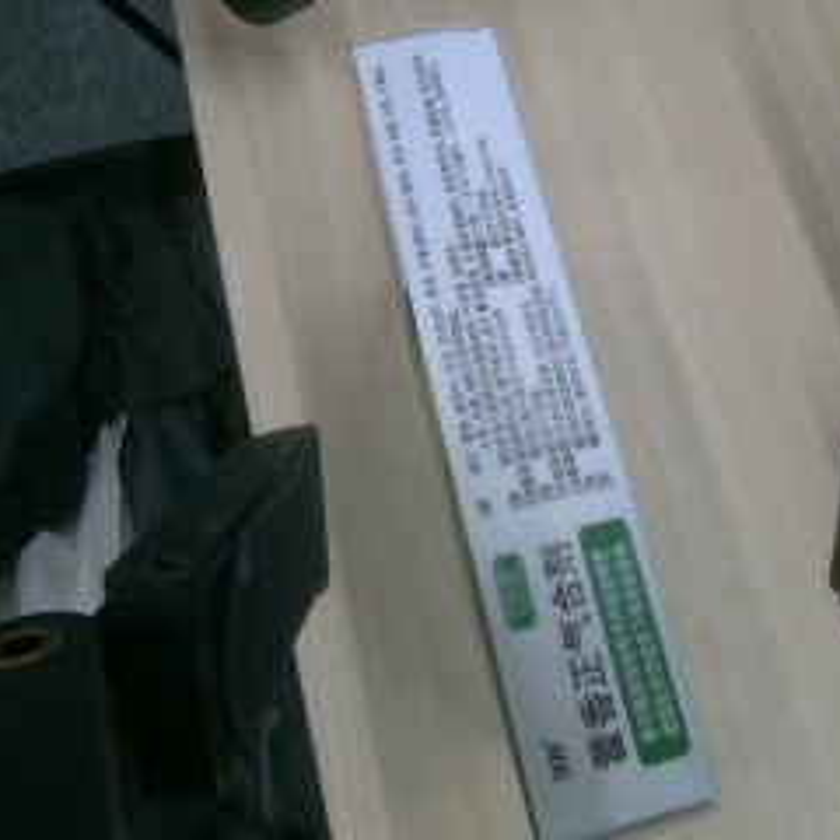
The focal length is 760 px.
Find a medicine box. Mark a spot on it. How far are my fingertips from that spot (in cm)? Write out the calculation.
Where the fingertips would meet: pixel (569, 478), depth ≈ 11.2 cm
Medicine box: pixel (540, 435), depth ≈ 12.0 cm
Forward = object depth - fingertip depth = 12.0 - 11.2 = 0.8 cm
Right of the fingertips ≈ -0.4 cm
Down from the fingertips ≈ -0.6 cm
Distance = sqrt(forward^2 + right^2 + down^2) = sqrt(0.8^2 + (-0.4)^2 + (-0.6)^2) = 1.1 cm
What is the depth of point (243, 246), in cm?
22.5
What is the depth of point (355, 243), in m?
0.230
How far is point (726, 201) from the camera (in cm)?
24.1
